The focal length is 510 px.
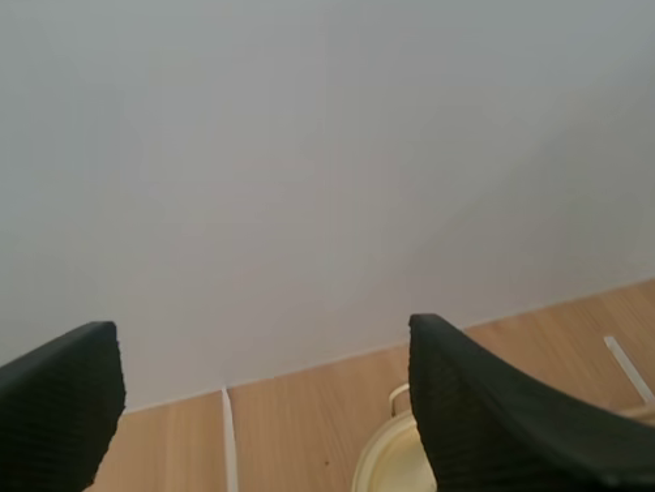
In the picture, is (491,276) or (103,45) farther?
(491,276)

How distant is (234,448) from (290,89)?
418 millimetres

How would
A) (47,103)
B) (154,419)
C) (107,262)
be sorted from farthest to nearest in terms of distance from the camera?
(154,419) > (107,262) > (47,103)

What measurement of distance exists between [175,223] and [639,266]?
52.7cm

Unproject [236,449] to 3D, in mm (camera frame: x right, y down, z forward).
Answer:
(-103, 230, 578)

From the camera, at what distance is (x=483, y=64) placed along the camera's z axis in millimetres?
367

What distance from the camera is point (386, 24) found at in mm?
329

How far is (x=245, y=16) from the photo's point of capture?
307mm

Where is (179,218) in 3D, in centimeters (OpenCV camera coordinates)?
(-12.2, -2.3, 41.5)

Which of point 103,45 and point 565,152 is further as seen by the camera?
point 565,152

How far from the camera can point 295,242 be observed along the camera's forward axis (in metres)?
0.464

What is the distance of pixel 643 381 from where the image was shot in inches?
21.38

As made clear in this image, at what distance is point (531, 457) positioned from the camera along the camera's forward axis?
0.209 feet

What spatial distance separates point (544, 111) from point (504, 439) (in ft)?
1.297

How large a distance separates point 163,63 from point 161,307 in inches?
10.04

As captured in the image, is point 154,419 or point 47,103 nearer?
point 47,103

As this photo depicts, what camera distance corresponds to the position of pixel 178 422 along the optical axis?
24.25 inches

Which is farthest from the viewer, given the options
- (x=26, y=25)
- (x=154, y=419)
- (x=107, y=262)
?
(x=154, y=419)

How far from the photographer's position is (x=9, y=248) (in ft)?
1.324

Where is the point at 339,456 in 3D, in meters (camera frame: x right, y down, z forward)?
(0.013, 0.227, 0.553)

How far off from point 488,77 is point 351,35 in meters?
0.115

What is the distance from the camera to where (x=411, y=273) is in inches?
20.86

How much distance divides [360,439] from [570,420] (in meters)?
0.528
